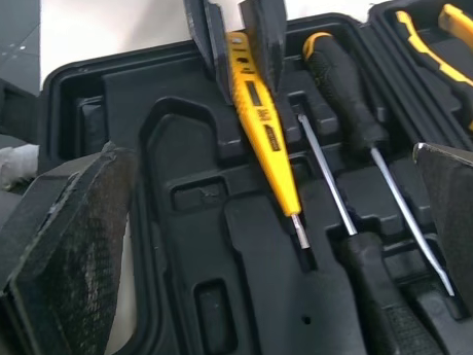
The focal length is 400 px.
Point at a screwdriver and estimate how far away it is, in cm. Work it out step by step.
Location: (332, 67)
Edges: (315, 34), (431, 267)
Size in pixels = √((431 - 315)² + (267 - 34)²) = 260 px
Physical size ≈ 14.0 cm
Depth = focal length · physical size / size in pixels = 400 · 14.0 / 260 = 21.5 cm
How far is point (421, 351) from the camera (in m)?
0.15
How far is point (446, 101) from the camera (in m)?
0.21
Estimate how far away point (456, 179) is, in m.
0.08
